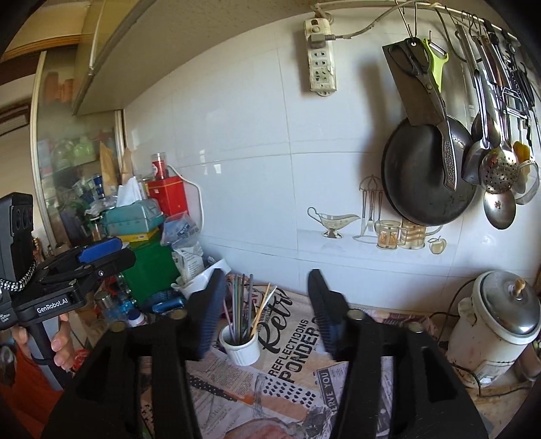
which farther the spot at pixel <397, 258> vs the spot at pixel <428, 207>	The spot at pixel <397, 258>
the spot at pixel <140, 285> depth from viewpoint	56.8 cm
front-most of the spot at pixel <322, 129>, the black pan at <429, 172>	The black pan at <429, 172>
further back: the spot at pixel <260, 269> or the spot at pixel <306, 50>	The spot at pixel <260, 269>
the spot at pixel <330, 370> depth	39.1 cm
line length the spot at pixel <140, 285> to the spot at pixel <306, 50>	81.4 cm
